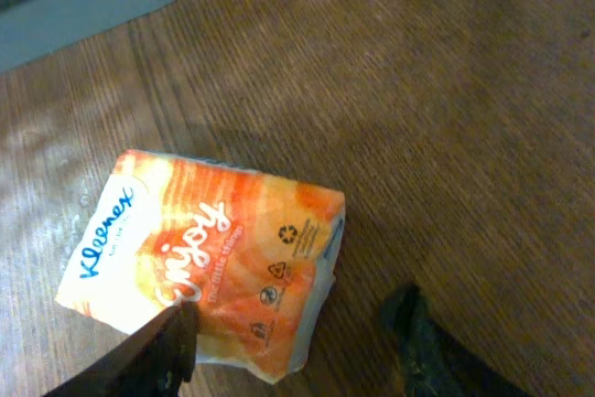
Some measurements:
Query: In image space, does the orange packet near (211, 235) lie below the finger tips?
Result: no
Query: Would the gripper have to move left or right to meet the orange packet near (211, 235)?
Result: left
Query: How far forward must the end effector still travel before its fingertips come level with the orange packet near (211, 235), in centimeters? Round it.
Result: around 1 cm
